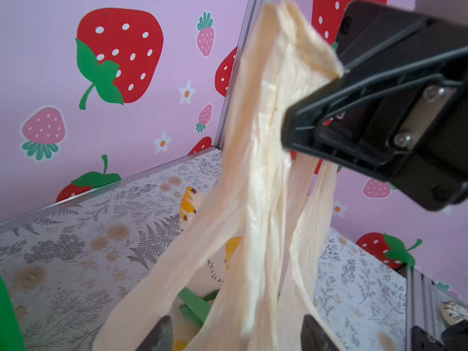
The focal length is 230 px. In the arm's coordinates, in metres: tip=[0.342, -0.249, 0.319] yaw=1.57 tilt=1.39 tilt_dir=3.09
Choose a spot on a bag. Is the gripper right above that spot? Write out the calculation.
Bag: at (267, 206)
Where the gripper would land: below the picture
Error right in the picture ≈ 0.003 m
Error up in the picture ≈ 0.028 m
Picture right, in the arm's axes = (cos(yaw), sin(yaw)) = (cos(1.57), sin(1.57)) = (0.001, 1.000)
Picture up, in the arm's axes = (-sin(yaw), cos(yaw)) = (-1.000, 0.001)
Move = error right × picture right + error up × picture up = 0.003 × (0.001, 1.000) + 0.028 × (-1.000, 0.001) = (-0.028, 0.003) m
Target = tip + move = (0.342, -0.249) + (-0.028, 0.003) = (0.314, -0.246) m
Length of the move = √((-0.028)² + 0.003²) = 0.028 m
Lined up (within 0.02 m)? 0.028 ≥ 0.02, so no
